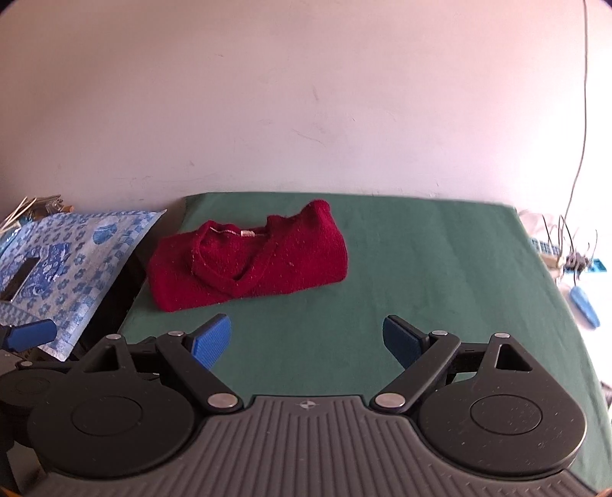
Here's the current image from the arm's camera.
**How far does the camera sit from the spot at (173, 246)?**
about 419 millimetres

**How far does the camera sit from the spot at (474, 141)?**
about 553 millimetres

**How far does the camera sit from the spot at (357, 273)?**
about 462 millimetres

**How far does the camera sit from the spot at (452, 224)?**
about 578 millimetres

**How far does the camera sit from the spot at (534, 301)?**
about 402 millimetres

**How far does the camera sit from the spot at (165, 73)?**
about 470 millimetres

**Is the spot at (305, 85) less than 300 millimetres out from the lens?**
nope

